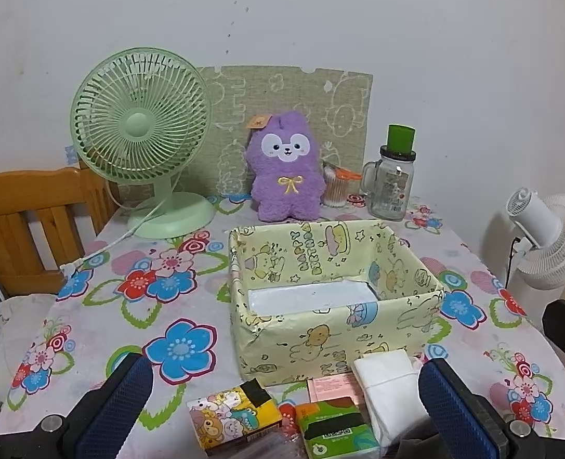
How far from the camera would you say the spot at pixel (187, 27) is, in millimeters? I'd say 531 mm.
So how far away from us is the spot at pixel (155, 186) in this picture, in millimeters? The depth is 560 mm.
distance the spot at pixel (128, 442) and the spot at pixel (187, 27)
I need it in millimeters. roughly 680 mm
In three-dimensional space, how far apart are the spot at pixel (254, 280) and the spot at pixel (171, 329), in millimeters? 120 mm or so.
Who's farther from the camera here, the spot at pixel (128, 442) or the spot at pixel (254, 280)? The spot at pixel (254, 280) is further away.
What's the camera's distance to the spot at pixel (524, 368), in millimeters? Looks like 287 mm.
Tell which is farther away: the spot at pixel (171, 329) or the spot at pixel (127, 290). The spot at pixel (127, 290) is the more distant one.
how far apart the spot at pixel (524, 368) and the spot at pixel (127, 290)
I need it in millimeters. My estimate is 546 mm.
